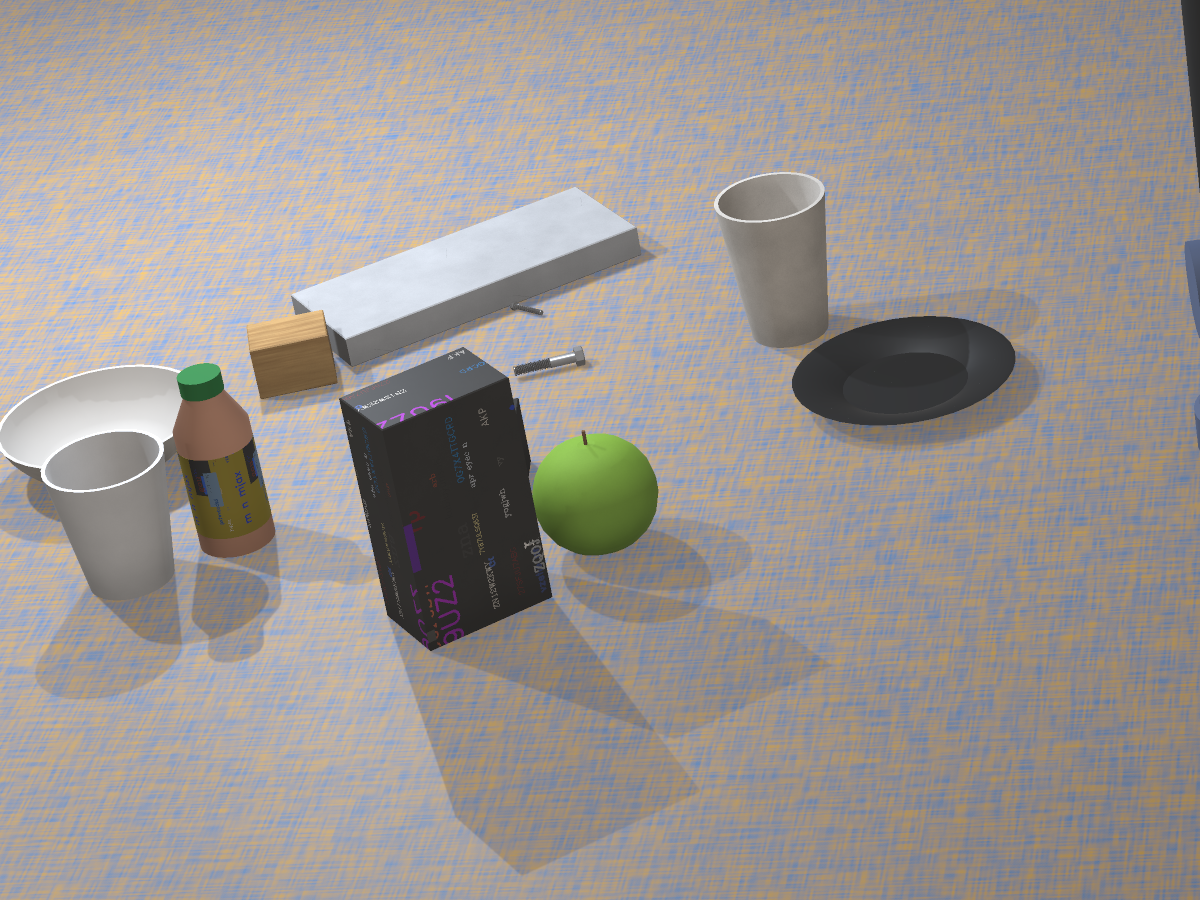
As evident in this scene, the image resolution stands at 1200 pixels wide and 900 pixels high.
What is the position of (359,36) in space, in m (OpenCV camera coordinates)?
(-0.211, -0.363, 3.535)

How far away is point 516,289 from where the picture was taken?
3020mm

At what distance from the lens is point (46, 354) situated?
3082 mm

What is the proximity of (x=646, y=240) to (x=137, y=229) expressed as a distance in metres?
0.444

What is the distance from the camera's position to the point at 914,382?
2.806 metres

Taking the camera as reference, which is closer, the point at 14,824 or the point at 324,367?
the point at 14,824

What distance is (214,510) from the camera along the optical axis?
2.740m

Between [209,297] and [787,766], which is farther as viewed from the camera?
[209,297]

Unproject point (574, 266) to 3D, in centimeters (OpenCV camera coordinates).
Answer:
(-1.9, -13.8, 303.7)

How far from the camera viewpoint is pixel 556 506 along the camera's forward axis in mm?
2639

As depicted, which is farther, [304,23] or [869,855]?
[304,23]

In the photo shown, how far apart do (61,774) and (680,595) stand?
41.3 centimetres

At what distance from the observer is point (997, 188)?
120.52 inches

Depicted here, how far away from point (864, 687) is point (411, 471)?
1.045 feet

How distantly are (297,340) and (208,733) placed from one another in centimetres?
45.8

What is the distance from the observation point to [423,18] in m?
3.547

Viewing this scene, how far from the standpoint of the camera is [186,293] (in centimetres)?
313.6
